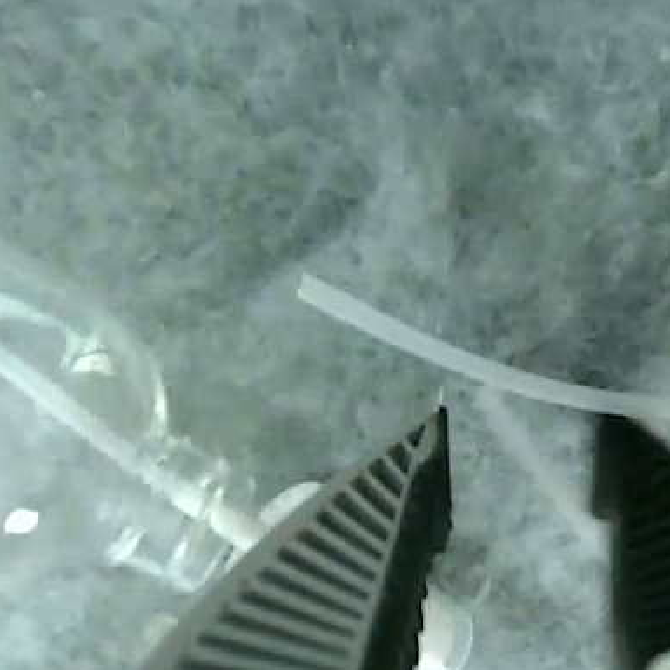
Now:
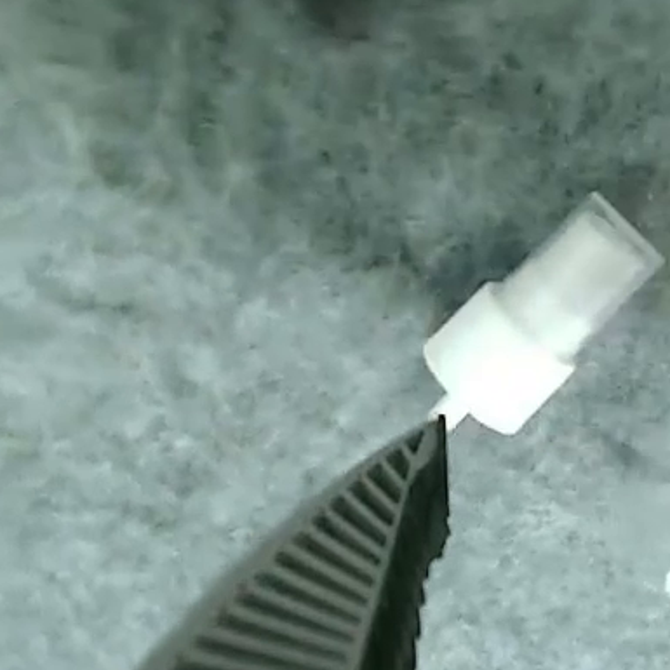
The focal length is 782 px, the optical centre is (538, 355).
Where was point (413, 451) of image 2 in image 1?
on the gripper
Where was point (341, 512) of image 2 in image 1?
on the gripper
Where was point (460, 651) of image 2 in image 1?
out of view
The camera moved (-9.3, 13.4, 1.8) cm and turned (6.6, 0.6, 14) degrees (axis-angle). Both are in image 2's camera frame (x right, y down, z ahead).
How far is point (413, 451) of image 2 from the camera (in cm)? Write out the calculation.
In image 1: it moves with the camera, so can't triangulate
Depth by eye: about 12.5 cm
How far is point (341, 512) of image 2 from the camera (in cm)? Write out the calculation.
In image 1: it moves with the camera, so can't triangulate
Depth by eye: about 10.7 cm
